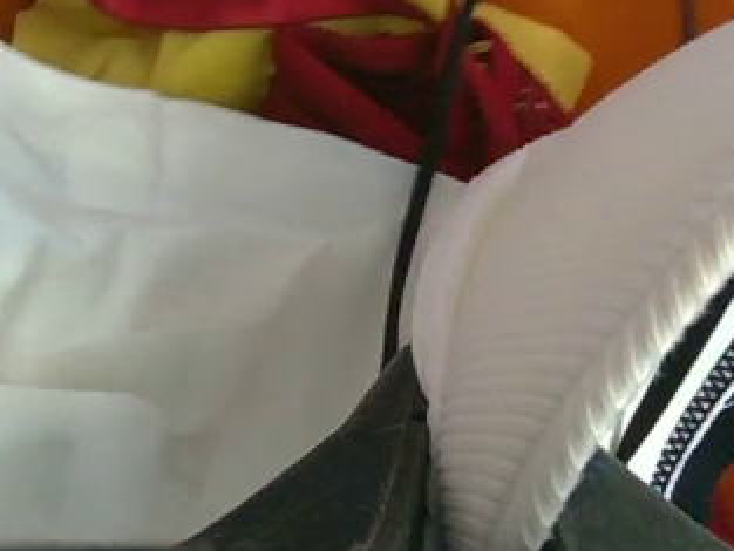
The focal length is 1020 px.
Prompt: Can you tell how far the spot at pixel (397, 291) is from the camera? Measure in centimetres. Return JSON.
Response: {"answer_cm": 17.7}

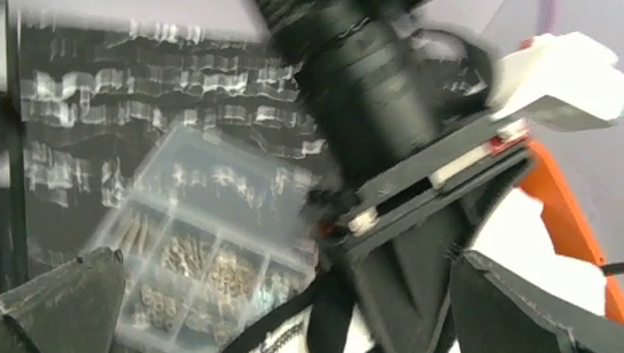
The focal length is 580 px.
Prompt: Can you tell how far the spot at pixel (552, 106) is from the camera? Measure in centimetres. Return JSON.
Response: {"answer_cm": 25.6}

